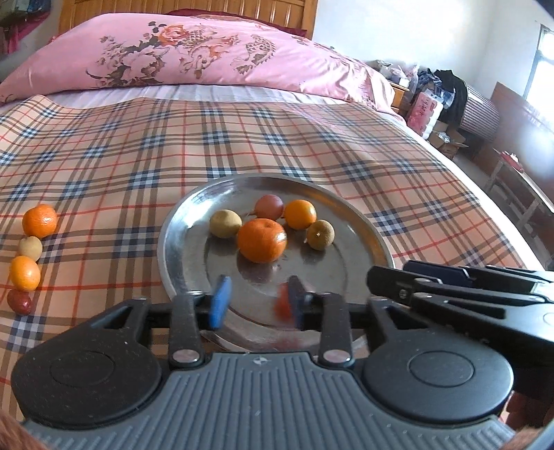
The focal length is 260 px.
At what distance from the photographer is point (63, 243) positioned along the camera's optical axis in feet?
0.674

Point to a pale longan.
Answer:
(30, 248)

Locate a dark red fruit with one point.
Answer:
(20,301)

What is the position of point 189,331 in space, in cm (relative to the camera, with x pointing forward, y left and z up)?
(7.1, 2.3, -3.4)

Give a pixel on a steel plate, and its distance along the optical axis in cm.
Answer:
[172,225], 21.8 cm

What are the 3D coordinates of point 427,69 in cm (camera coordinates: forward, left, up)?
(192.9, -170.3, 155.8)

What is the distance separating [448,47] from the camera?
6.054 feet

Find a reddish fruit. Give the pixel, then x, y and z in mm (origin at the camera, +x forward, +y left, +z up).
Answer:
(269, 206), at (265, -6, 13)

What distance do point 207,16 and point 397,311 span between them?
5.633ft

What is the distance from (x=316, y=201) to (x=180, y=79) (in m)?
0.606

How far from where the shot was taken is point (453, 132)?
2.052m

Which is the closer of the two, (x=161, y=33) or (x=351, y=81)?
(x=161, y=33)

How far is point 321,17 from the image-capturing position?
156.8 cm

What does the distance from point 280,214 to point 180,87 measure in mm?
590

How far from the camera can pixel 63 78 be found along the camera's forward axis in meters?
0.503

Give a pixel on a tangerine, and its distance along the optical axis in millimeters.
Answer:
(261, 240), 217 millimeters

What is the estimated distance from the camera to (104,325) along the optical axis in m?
0.070

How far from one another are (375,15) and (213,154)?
238.1 centimetres

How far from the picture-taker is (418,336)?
6.0 cm

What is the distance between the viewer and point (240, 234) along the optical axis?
0.224 meters

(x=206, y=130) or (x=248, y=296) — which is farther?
(x=206, y=130)

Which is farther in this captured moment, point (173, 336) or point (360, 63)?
point (360, 63)
